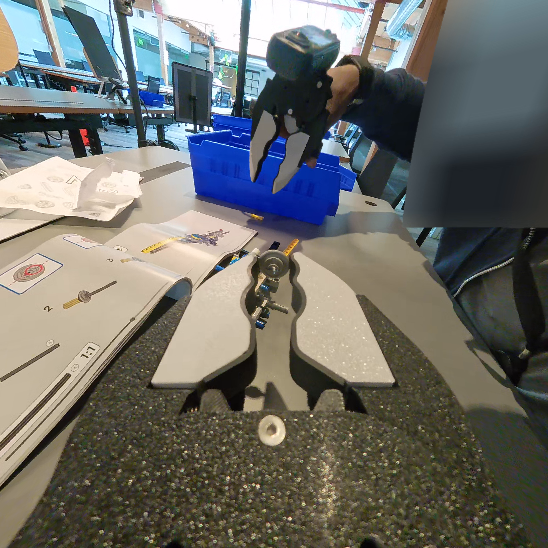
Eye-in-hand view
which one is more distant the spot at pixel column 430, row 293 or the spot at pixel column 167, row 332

That would be the spot at pixel column 430, row 293.

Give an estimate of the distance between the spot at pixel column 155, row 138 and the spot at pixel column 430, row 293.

Roughly 193.5 inches.

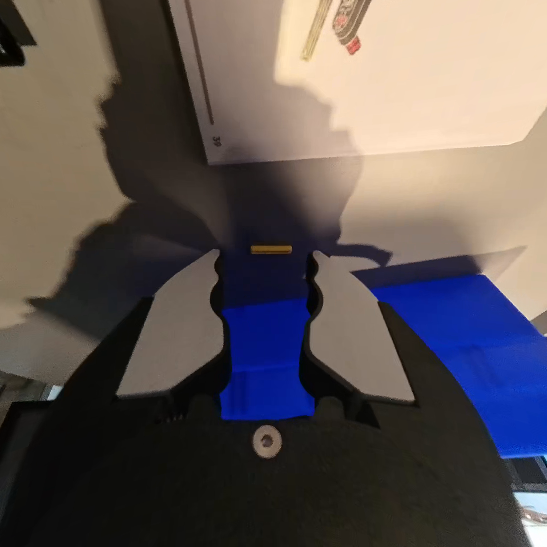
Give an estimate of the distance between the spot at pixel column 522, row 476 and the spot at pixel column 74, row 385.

Roughly 67.5 inches.

